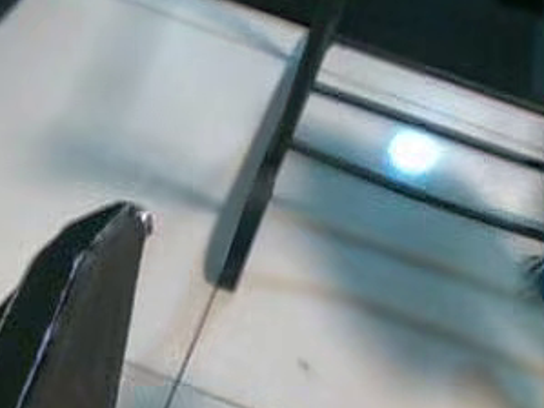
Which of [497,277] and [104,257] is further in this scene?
[497,277]

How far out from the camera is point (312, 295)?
0.930 metres

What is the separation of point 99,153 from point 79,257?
922 mm

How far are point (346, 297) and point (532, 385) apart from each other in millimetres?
250

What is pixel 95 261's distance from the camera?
9.1 cm

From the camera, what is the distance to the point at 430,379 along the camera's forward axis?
0.898 m

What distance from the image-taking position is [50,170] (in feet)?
3.143

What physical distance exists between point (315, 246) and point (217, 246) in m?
0.127

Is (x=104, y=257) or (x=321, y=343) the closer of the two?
(x=104, y=257)

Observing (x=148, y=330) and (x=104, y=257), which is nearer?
(x=104, y=257)

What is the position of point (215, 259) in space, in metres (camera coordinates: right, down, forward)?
(-0.069, 0.067, 0.936)

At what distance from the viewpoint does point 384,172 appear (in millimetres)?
1046

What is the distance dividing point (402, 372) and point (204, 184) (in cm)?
34.6

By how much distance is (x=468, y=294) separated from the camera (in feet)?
3.179

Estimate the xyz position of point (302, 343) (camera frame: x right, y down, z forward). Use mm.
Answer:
(38, 163, 897)

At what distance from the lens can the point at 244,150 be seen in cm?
103.6

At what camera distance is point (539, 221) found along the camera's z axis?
3.427ft

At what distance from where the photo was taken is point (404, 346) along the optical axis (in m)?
0.915

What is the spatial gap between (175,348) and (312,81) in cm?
35.8

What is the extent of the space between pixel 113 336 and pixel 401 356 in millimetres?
844

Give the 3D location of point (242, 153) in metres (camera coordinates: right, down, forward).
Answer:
(-0.040, -0.071, 1.031)
